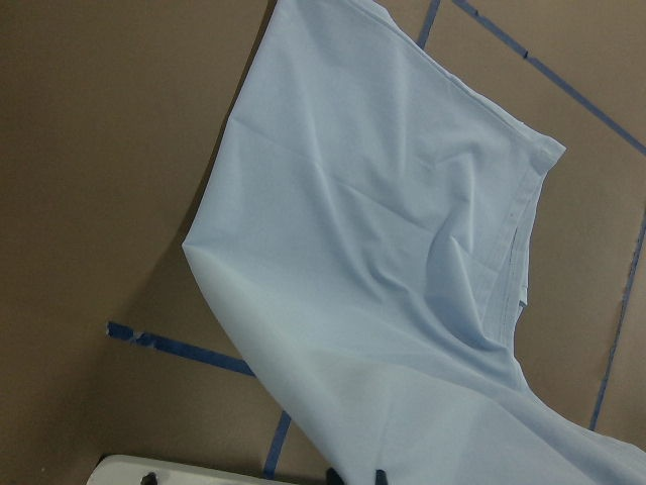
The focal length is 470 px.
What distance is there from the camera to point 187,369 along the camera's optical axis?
0.360 metres

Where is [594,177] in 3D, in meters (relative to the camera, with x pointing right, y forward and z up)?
(0.323, 0.560, 0.081)

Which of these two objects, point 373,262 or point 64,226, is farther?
point 373,262

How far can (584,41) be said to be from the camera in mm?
549

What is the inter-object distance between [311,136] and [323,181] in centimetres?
3.9

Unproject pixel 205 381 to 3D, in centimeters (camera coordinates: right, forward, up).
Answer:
(-9.2, 36.7, -10.6)

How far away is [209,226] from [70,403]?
0.515ft

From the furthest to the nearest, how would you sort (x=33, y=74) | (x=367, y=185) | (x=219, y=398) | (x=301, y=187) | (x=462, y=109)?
(x=462, y=109) → (x=367, y=185) → (x=301, y=187) → (x=219, y=398) → (x=33, y=74)

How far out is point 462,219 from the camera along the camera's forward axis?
47.5 centimetres

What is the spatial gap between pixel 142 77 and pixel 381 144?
0.207m

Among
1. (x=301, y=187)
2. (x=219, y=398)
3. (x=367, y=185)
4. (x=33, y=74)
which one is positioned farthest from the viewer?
(x=367, y=185)

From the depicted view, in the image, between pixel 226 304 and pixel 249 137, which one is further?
pixel 249 137

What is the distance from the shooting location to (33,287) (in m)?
0.316

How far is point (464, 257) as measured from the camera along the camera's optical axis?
0.477 m

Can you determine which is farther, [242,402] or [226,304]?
[242,402]

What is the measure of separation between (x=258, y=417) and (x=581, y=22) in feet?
1.837

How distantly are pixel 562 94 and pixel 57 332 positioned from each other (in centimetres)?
55.3

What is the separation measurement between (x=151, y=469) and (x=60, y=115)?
10.19 inches

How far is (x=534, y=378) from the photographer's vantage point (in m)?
0.524

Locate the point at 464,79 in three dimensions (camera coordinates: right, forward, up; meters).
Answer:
(0.142, 0.472, 0.167)

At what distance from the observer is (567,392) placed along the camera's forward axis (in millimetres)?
548

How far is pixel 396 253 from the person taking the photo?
0.441 m

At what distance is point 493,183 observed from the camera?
49.1 cm
